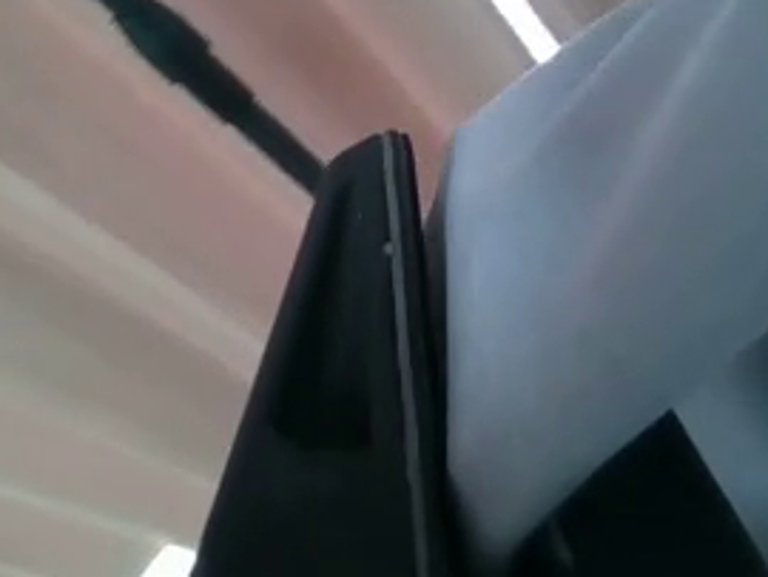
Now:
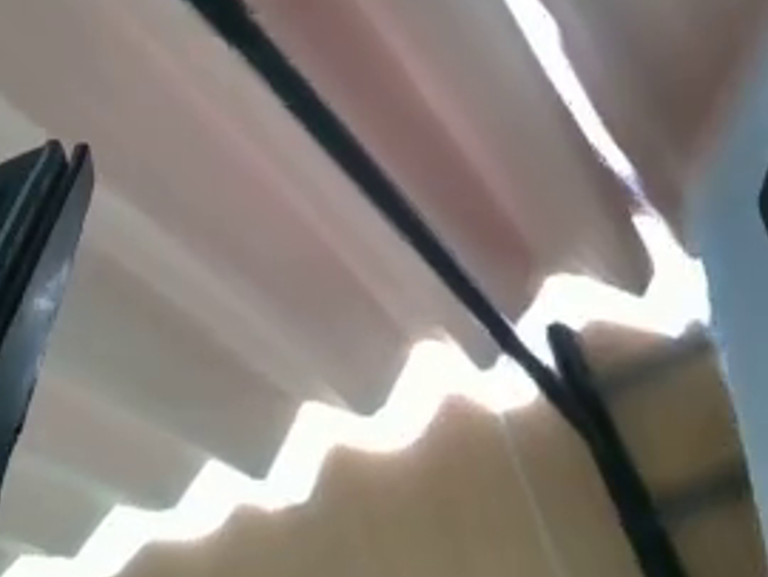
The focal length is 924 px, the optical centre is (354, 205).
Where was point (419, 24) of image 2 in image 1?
[428, 69]
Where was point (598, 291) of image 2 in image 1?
hidden
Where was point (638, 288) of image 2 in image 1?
hidden
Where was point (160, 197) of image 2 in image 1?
[175, 251]
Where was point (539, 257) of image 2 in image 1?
hidden
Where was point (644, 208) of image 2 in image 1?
hidden
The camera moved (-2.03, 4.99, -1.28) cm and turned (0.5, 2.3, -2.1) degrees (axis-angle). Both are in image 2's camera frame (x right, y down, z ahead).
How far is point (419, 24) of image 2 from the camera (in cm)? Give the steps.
Same point in image 1: (428, 69)
Lens distortion: small
Without the rotation = (428, 69) rotated by (-0.5, -2.3, 2.1) degrees = (395, 80)
Parallax in y = 80 - 24 = 56 px
Pixels from centre = 80 - 205 = -125 px
Depth = (focal length * move down - pixels from centre * move ahead) / parallax = (924 * 4.99 - (-125) * (-1.28)) / 56 = (4610.76 - 160) / 56 = 4450.76 / 56 = 79.5 cm
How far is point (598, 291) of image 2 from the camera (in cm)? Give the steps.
Same point in image 1: hidden, so can't triangulate
Estimated depth ~ 112.4 cm
